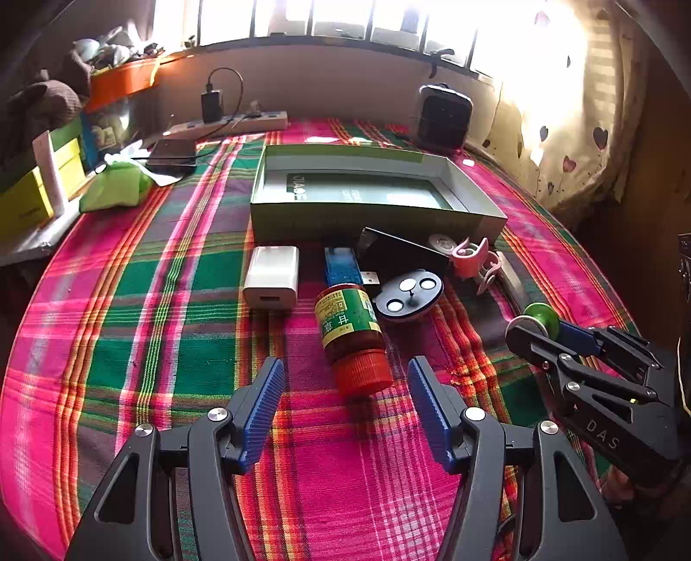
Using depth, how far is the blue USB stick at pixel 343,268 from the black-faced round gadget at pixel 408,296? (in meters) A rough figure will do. Estimated: 0.05 m.
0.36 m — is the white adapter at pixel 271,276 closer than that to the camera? Yes.
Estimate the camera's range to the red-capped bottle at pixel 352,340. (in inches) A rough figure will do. Roughly 5 in from the viewpoint.
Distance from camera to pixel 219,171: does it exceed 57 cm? No.
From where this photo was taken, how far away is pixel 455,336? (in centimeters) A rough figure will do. I'd say 17 cm.
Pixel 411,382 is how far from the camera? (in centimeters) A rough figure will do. Somewhere near 11 cm.
